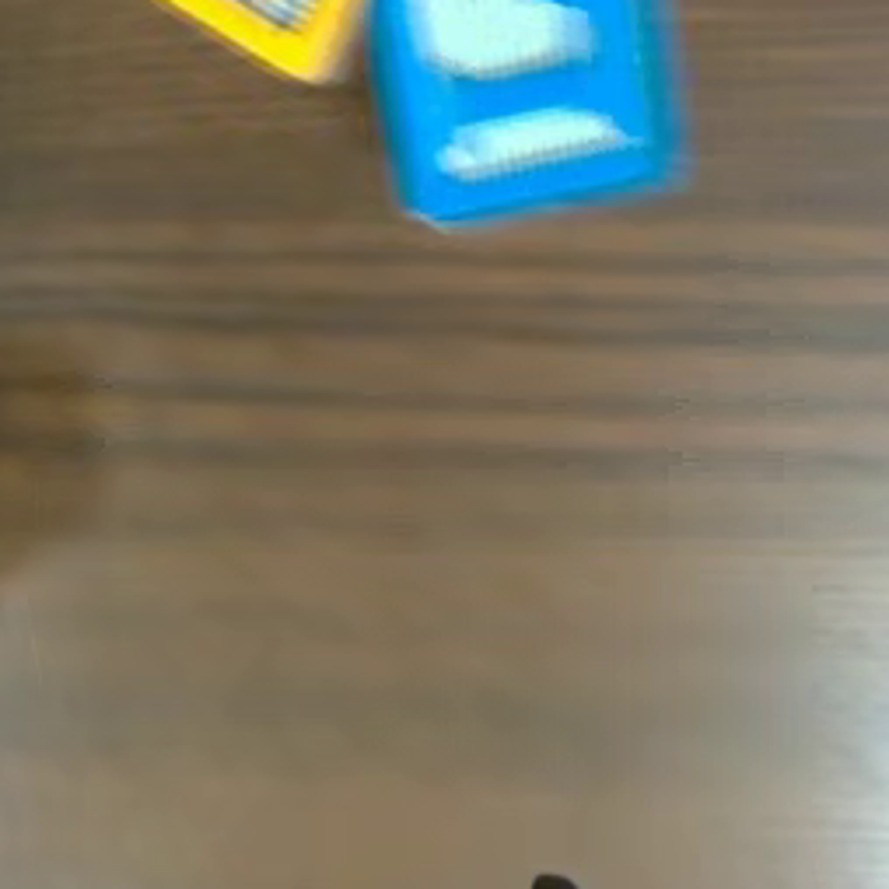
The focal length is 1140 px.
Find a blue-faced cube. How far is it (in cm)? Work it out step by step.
Position in the image: (523, 47)
Opposite edges: (378, 86), (669, 45)
Apparent size = sqrt((669 - 378)^2 + (86 - 45)^2) = 294 px
Real size ≈ 3.3 cm
Distance from the camera = focal length * real size / apparent size = 1140 * 3.3 / 294 = 12.8 cm
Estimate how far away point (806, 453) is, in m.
0.171
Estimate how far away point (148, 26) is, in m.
0.159
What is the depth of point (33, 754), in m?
0.211
